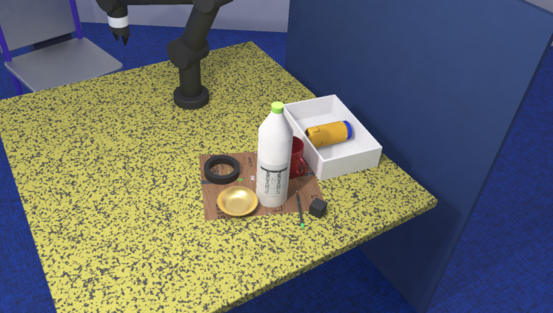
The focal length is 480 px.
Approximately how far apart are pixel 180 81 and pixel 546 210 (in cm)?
197.1

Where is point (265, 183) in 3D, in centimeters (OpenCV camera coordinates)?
(-3.0, 7.2, 128.3)

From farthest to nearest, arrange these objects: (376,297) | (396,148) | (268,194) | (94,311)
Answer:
(376,297)
(396,148)
(268,194)
(94,311)

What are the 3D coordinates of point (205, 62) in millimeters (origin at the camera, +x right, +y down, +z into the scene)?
(-282, -372, 1912)

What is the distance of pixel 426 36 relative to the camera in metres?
1.494

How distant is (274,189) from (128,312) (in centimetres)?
46.7

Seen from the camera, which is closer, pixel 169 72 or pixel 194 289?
pixel 194 289

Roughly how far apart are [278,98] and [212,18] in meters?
0.418

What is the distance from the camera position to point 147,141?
1.520 m

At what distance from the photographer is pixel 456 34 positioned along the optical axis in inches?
54.96

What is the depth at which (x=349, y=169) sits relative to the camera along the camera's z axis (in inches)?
57.01

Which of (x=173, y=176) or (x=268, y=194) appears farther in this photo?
(x=173, y=176)

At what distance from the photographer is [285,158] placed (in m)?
1.233

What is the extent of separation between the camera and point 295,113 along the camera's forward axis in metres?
1.623

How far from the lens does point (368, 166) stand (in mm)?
1478

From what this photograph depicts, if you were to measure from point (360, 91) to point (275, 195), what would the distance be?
72.7cm

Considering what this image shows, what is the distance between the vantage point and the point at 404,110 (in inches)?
66.03
